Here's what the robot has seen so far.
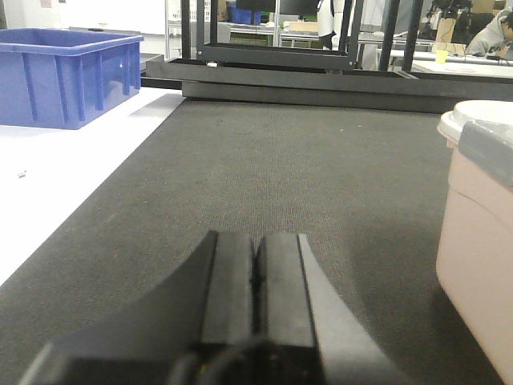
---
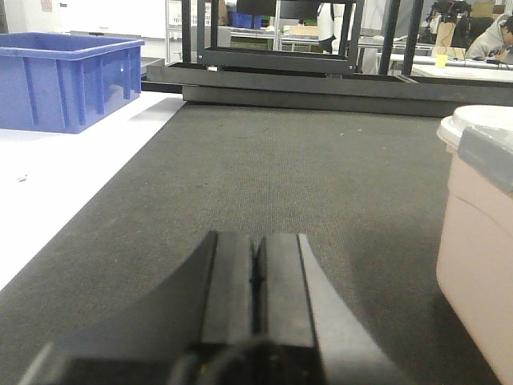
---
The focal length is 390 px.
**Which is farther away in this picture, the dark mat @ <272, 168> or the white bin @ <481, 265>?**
the dark mat

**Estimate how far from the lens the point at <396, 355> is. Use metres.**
0.273 m

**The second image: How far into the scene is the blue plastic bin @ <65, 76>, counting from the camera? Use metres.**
0.751 m

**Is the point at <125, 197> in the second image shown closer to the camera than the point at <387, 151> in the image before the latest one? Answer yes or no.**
yes

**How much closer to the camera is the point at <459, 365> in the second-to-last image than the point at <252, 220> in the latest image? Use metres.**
0.184 m

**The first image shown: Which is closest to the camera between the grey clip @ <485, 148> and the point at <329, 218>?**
the grey clip @ <485, 148>

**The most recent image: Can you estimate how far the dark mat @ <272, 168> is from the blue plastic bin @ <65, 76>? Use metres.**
0.444 m

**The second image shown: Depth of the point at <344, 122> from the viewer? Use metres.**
0.925 m

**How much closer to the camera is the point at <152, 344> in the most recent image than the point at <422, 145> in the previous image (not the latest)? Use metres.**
0.674 m

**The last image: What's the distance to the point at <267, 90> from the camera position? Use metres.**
1.002 m

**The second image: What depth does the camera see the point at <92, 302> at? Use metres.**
0.307 m

